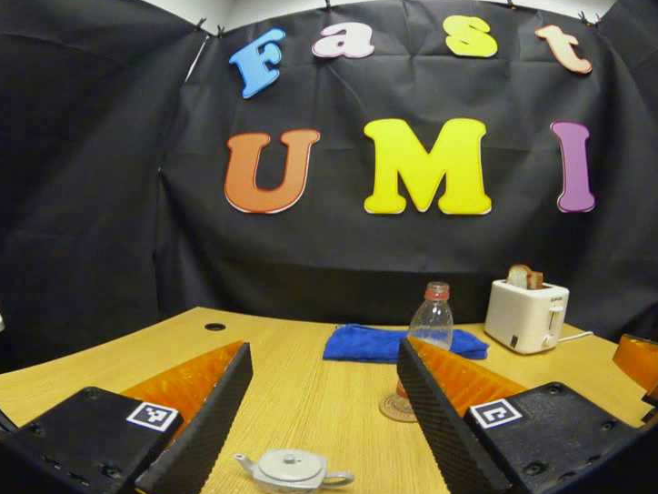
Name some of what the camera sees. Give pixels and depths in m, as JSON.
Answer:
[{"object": "bench", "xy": [313, 402], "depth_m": 0.382}, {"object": "coaster", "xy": [398, 408], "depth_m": 0.357}]

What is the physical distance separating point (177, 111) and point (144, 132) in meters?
0.17

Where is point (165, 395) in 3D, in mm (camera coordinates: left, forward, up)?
(61, 84, -66)

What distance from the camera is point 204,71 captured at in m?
0.90

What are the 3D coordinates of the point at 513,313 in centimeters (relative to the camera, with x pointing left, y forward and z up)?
(-39.2, 51.4, -16.8)

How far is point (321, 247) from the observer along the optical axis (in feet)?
2.53

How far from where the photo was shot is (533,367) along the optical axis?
16.24 inches

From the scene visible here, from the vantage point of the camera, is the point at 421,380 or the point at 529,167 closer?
the point at 421,380

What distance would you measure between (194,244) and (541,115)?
1183mm

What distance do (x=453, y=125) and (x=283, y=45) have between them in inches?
28.82

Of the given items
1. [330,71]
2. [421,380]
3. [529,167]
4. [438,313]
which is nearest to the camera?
[421,380]

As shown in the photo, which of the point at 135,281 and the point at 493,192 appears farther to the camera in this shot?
the point at 135,281

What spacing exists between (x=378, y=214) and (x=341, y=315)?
322mm

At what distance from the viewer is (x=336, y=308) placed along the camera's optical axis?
0.77 metres

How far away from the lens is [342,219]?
76.3cm

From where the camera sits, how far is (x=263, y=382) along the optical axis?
1.418ft

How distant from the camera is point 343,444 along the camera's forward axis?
28.0 centimetres

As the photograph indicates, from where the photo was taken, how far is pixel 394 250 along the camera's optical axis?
726 millimetres
